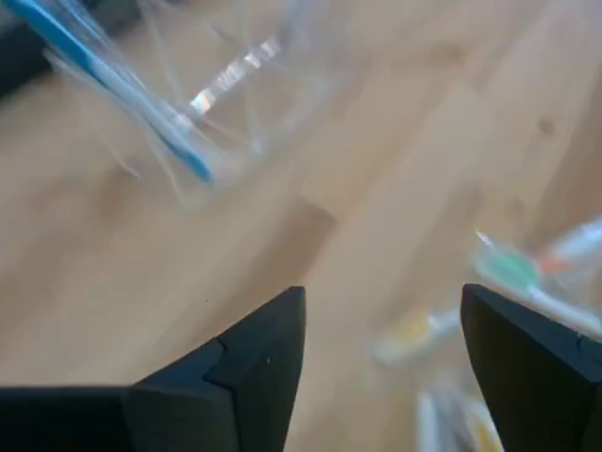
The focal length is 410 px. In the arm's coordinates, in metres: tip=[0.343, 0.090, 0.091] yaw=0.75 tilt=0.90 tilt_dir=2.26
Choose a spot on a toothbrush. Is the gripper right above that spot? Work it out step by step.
Toothbrush: at (124, 88)
Where the gripper would land: (357, 377)
Error right in the picture: about -0.114 m
Error up in the picture: about 0.113 m
Picture right, in the arm's axes = (cos(yaw), sin(yaw)) = (cos(0.75), sin(0.75)) = (0.732, 0.682)
Picture up, in the arm's axes = (-sin(yaw), cos(yaw)) = (-0.682, 0.732)
Move = error right * picture right + error up * picture up = -0.114 * (0.732, 0.682) + 0.113 * (-0.682, 0.732) = (-0.161, 0.005) m
Goal = tip + move = (0.343, 0.090) + (-0.161, 0.005) = (0.182, 0.095) m
Length of the move = sqrt((-0.161)^2 + 0.005^2) = 0.161 m
Lined up (within 0.02 m)? 0.161 >= 0.02, so no
